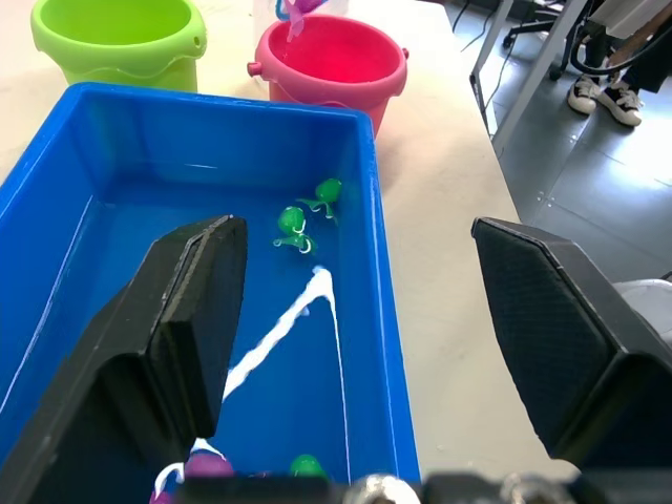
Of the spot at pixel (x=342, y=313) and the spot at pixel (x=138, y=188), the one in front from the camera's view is the spot at pixel (x=342, y=313).
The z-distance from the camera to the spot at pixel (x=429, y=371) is 26 cm.
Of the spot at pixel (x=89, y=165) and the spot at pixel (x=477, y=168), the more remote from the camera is the spot at pixel (x=477, y=168).
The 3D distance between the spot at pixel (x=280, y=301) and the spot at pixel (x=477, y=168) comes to 26 cm.
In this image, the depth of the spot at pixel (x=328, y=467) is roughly 20 cm.
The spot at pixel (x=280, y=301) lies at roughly 26 cm from the camera.
